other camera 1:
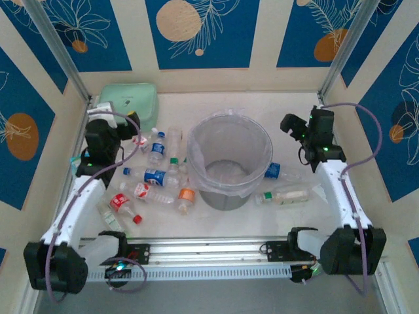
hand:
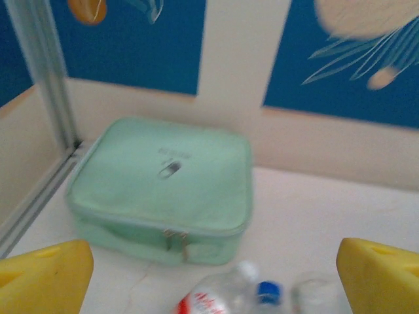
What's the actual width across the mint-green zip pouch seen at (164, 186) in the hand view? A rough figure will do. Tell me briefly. Looks like 250 mm.
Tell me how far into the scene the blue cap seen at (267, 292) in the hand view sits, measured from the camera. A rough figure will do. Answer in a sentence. That's 310 mm.
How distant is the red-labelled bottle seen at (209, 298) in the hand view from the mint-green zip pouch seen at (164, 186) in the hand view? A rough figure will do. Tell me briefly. roughly 154 mm
